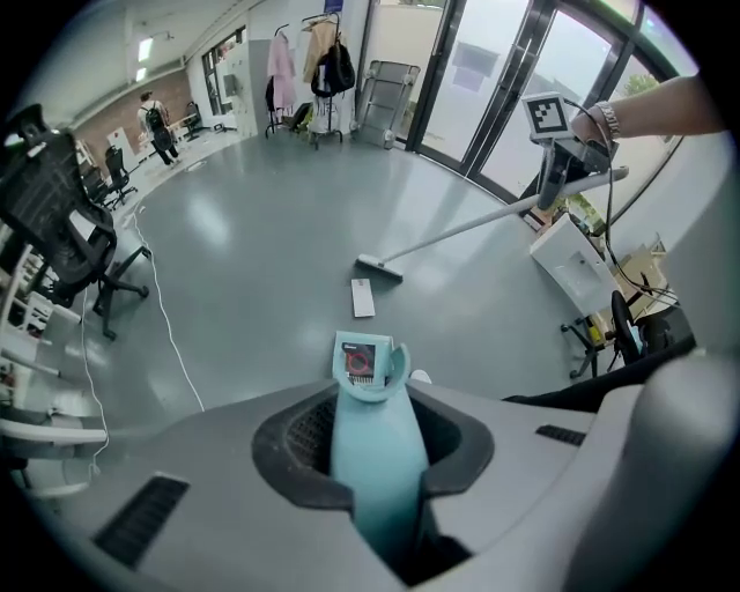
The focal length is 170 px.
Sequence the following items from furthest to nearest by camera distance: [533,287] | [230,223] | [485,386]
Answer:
[533,287], [230,223], [485,386]

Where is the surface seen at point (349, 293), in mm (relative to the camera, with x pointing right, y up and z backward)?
(-99, 16, -844)

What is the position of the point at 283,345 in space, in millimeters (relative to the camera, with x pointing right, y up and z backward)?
(-365, -207, -684)

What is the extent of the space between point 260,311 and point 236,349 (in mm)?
202

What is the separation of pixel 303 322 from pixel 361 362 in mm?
309

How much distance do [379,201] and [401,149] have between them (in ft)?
4.82

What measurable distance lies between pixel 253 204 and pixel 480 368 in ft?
5.78

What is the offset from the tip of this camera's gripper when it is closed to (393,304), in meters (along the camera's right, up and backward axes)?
(0.108, 0.013, -0.743)

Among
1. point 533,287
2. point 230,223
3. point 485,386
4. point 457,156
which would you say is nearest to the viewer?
point 485,386

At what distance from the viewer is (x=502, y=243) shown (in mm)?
1294

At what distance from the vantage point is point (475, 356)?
2.603ft

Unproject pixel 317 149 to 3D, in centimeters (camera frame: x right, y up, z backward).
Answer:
(-59.0, 164.9, -157.8)

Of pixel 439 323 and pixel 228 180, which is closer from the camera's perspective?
pixel 439 323

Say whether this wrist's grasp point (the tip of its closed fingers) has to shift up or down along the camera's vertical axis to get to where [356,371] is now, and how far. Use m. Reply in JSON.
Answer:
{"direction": "down", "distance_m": 0.257}

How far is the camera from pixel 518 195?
1613mm

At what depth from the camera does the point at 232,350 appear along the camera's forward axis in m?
0.63

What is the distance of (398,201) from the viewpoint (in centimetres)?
126.8

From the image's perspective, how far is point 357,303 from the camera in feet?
2.69

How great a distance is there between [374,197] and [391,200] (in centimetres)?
13.7

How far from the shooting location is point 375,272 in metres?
0.92

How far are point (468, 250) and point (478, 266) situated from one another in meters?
0.14

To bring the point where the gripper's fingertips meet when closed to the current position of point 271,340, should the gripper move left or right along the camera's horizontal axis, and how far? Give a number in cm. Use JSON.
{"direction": "left", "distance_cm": 43.3}

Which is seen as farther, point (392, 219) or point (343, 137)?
point (343, 137)

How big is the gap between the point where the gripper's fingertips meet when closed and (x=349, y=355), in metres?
0.64

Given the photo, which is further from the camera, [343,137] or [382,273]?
[343,137]

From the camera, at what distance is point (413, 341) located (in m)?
0.78

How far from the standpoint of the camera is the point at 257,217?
38.60 inches
